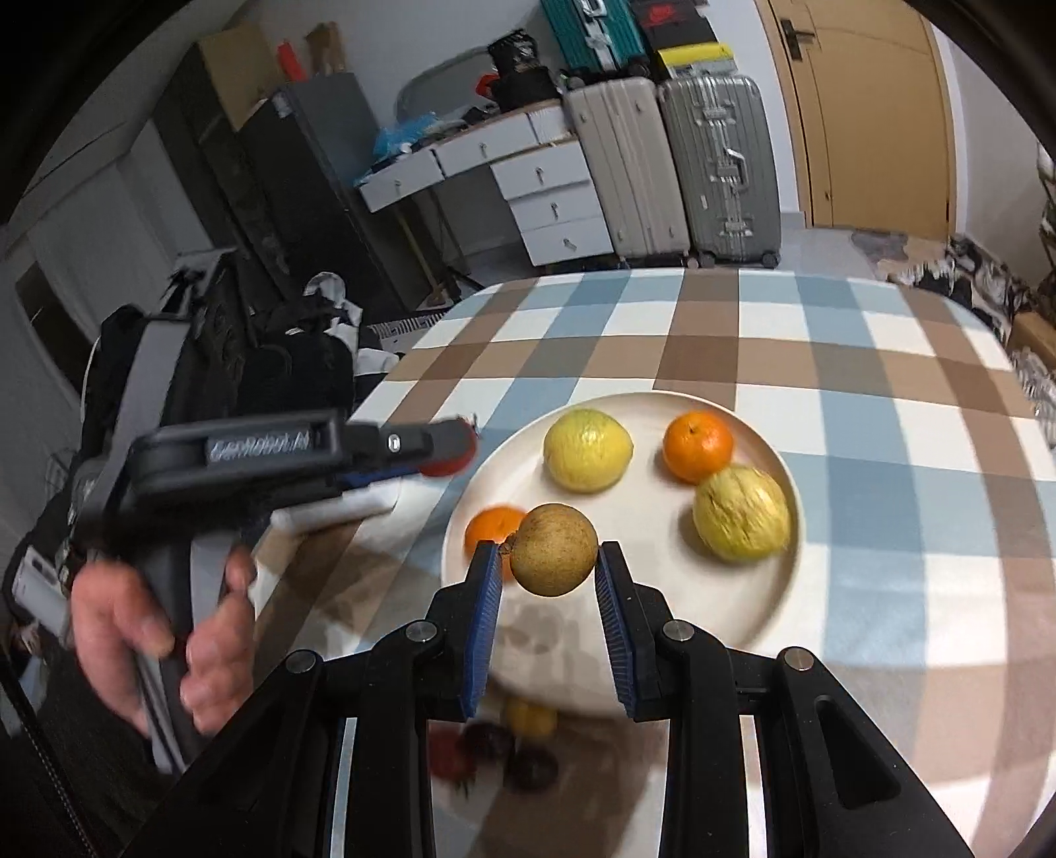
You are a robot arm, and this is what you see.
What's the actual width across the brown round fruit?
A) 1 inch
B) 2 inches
A
